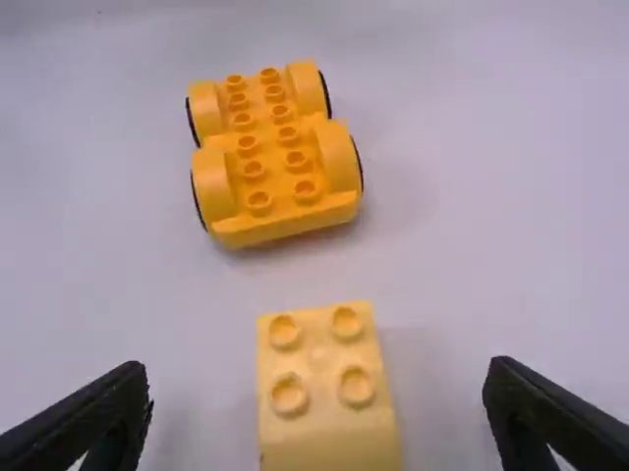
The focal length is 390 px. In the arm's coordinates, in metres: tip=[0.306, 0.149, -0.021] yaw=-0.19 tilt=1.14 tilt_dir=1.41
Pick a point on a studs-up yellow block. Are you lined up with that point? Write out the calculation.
Studs-up yellow block: pixel (324, 384)
Where the gripper would land if lowered straight down: (319, 383)
Error right in the image ~ 0.001 m
Error up in the image ~ 0.000 m
Image right, in the arm's axes = (cos(yaw), sin(yaw)) = (cos(-0.19), sin(-0.19)) = (0.982, -0.189)
Image up, in the arm's axes = (-sin(yaw), cos(yaw)) = (0.189, 0.982)
Move = error right * image right + error up * image up = 0.001 * (0.982, -0.189) + 0.000 * (0.189, 0.982) = (0.001, 0.000) m
Target = tip + move = (0.306, 0.149) + (0.001, 0.000) = (0.307, 0.149) m
Length of the move = sqrt(0.001**2 + 0.000**2) = 0.001 m
Lined up (within 0.02 m)? 0.001 < 0.02, so yes
